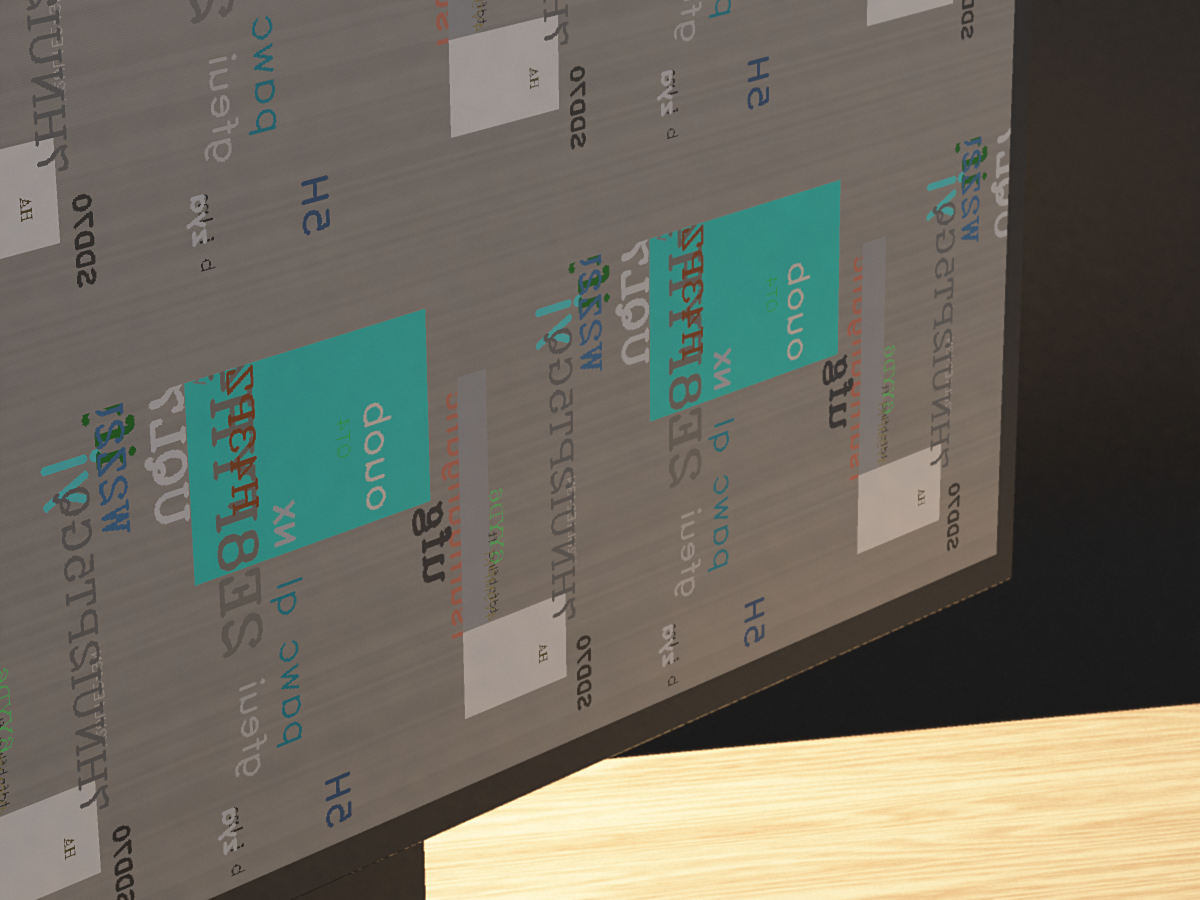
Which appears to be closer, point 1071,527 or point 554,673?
point 554,673

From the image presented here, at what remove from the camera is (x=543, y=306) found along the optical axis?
0.957 meters

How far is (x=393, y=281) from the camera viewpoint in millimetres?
914

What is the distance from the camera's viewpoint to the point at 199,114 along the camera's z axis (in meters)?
0.854

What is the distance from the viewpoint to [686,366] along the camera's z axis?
1006 mm

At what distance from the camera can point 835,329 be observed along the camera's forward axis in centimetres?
105.1

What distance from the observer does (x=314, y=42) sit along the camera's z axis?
0.875 m

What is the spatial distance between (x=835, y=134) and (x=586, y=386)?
0.381 feet

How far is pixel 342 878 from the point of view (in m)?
0.969

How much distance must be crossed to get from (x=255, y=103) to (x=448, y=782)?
0.213 meters

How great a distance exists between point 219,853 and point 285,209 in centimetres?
17.1

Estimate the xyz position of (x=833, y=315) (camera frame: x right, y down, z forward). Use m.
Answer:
(0.070, -0.040, 1.049)

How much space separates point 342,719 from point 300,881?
45mm

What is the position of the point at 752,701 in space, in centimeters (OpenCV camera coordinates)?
(6.9, 11.4, 159.8)

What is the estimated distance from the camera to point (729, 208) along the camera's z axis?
1.003 metres

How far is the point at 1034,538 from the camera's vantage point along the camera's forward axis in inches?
62.91

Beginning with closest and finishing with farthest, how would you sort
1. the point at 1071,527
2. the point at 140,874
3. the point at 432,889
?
the point at 140,874 < the point at 432,889 < the point at 1071,527

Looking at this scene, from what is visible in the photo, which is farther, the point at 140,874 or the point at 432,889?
the point at 432,889

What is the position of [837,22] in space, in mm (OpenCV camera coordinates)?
(69, -124, 1017)

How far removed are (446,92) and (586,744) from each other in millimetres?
209

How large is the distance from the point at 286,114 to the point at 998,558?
1.175ft

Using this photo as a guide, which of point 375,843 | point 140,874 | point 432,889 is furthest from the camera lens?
point 432,889

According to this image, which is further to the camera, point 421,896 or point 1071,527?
point 1071,527
